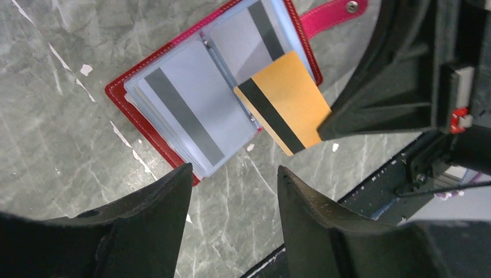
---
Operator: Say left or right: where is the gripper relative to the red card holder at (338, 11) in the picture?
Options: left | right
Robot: left
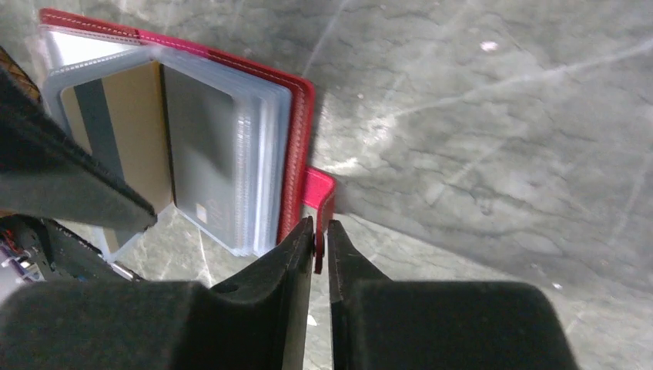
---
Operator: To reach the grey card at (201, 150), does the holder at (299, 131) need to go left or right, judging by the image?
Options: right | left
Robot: left
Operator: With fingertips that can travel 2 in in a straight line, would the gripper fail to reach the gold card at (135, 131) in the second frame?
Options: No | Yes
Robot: Yes
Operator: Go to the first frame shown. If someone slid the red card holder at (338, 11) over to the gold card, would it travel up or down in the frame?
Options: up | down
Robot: down
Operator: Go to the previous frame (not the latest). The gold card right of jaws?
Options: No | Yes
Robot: Yes
